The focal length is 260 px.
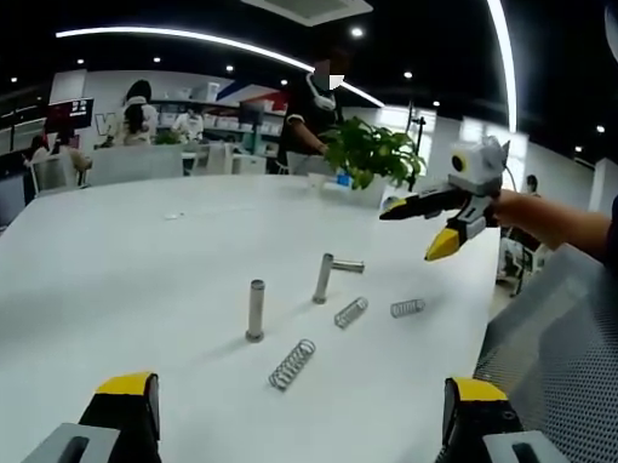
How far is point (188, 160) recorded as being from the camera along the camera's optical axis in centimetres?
270.5

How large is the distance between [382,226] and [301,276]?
0.424 m

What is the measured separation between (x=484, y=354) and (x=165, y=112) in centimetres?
481.9

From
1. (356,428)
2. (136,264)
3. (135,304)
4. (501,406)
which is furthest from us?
(136,264)

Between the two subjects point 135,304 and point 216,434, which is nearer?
point 216,434

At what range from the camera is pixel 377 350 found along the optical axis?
220 millimetres

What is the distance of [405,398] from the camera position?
165 millimetres

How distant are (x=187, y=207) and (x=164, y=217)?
0.094m

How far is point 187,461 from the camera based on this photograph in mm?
90

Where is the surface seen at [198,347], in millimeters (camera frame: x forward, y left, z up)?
(188, 96, -97)

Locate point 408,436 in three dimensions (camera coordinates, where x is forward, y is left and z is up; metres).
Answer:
(0.128, -0.073, -0.145)

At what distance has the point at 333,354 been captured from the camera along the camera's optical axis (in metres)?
0.209

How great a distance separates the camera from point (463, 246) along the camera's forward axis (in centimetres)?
66.3

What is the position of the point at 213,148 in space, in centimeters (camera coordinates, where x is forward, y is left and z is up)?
(263.1, 105.6, 95.2)

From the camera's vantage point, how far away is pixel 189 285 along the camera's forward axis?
0.274 metres

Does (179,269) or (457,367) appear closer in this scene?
(457,367)

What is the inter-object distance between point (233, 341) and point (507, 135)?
534.1 centimetres

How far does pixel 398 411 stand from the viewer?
0.498 feet

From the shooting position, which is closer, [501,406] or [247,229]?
[501,406]

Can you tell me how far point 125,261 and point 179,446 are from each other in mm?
282

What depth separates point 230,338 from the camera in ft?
0.677

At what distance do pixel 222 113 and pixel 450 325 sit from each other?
193.09 inches

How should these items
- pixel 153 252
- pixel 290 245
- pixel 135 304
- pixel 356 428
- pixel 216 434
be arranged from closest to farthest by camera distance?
pixel 216 434
pixel 356 428
pixel 135 304
pixel 153 252
pixel 290 245
